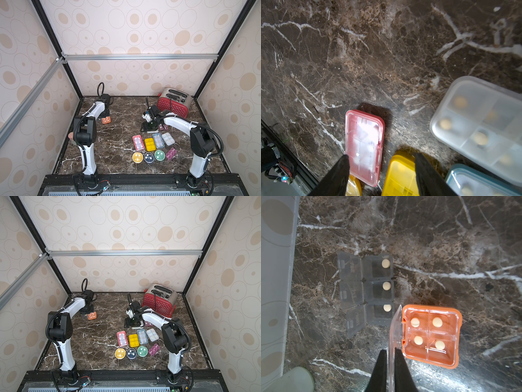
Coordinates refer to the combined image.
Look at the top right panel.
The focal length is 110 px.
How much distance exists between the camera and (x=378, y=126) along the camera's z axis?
15.3 cm

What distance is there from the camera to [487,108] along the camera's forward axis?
109 millimetres

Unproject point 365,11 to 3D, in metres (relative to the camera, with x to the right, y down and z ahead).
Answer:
(-0.037, -0.112, 0.148)

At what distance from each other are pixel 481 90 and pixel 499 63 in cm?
3.3

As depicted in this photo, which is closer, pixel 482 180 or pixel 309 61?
pixel 482 180

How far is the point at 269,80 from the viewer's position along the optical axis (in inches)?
11.12

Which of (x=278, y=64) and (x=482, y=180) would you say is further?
(x=278, y=64)

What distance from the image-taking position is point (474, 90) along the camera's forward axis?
0.110 metres

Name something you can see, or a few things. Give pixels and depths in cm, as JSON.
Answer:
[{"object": "yellow pillbox", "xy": [400, 176], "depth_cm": 15.5}, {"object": "blue pillbox", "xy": [480, 181], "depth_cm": 12.4}, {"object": "red pillbox", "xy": [364, 145], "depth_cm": 16.5}, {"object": "frosted white pillbox", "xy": [488, 127], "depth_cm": 11.1}]

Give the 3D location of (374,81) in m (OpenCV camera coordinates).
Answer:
(-0.027, -0.023, 0.164)

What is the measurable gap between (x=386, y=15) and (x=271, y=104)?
416 mm

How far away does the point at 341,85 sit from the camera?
0.620 feet

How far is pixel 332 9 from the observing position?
6.53 inches

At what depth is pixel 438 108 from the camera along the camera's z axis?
0.417ft

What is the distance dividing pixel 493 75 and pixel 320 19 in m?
0.256

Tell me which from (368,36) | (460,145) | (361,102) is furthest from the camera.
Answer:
(361,102)

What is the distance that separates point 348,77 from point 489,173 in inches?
8.76

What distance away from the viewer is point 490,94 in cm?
10.6
